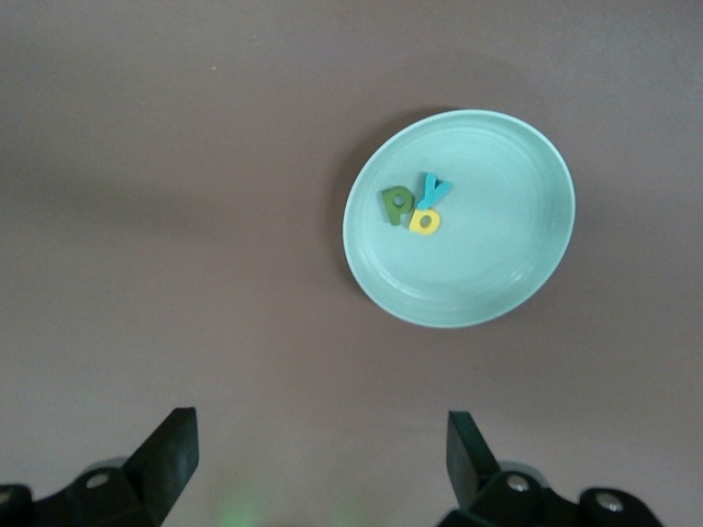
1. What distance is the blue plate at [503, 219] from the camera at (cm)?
38.2 cm.
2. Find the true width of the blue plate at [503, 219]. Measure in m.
Around 0.196 m, I'd say.
